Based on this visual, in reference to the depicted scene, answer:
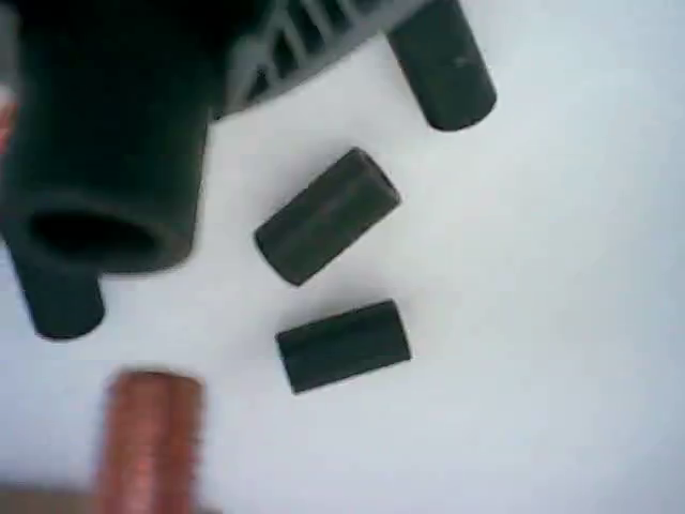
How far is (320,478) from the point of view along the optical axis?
20.9 centimetres

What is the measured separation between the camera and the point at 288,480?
0.212 m

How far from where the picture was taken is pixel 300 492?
20.7 centimetres

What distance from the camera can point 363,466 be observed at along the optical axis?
0.689 ft

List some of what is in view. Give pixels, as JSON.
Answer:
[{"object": "black sleeve", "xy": [106, 161]}]
